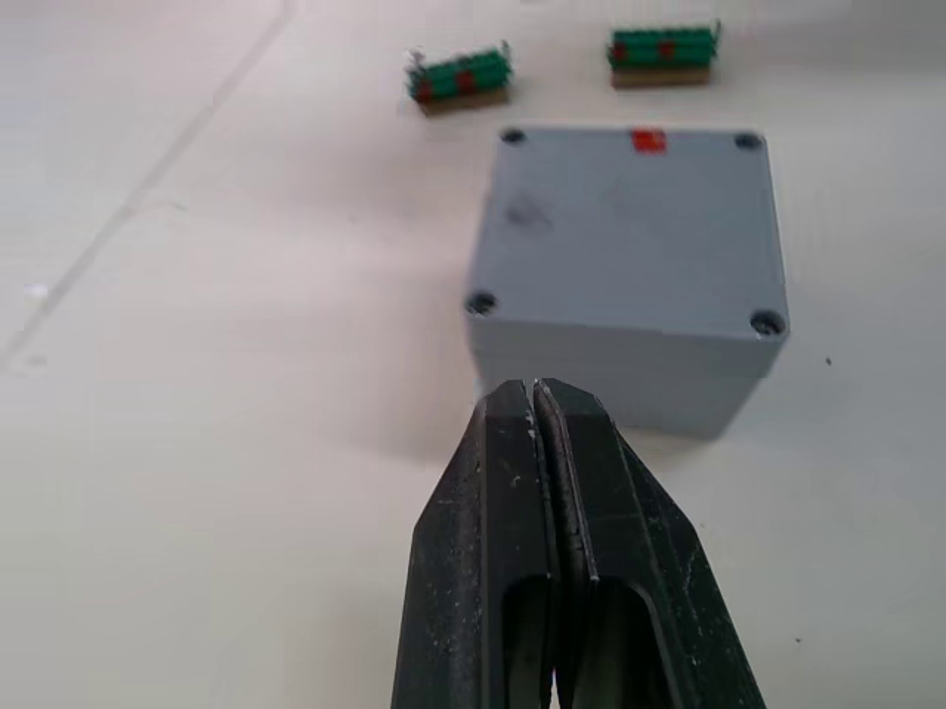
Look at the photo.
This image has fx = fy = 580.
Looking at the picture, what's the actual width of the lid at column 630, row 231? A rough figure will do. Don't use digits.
seven centimetres
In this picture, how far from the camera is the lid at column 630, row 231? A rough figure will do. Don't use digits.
fourteen centimetres
